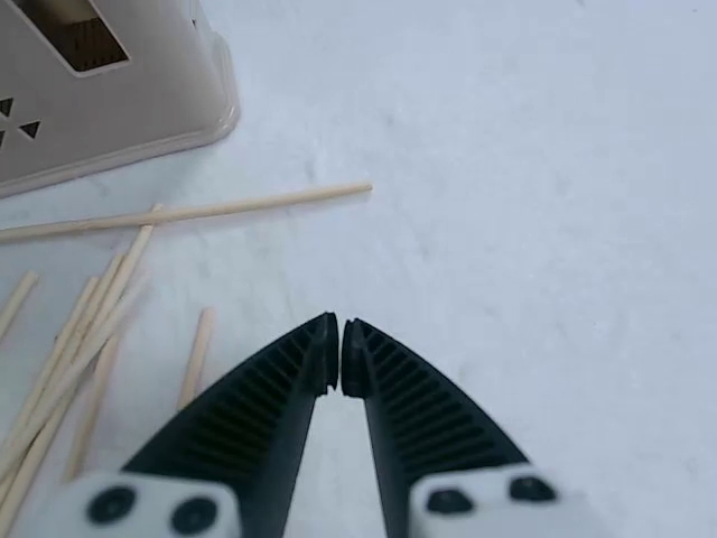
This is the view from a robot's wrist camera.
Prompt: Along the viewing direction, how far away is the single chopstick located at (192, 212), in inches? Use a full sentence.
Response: The z-distance from the camera to the single chopstick located at (192, 212) is 9.2 inches.

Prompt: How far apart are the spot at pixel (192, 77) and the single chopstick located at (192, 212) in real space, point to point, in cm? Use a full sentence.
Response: The distance separating the spot at pixel (192, 77) and the single chopstick located at (192, 212) is roughly 5.9 centimetres.

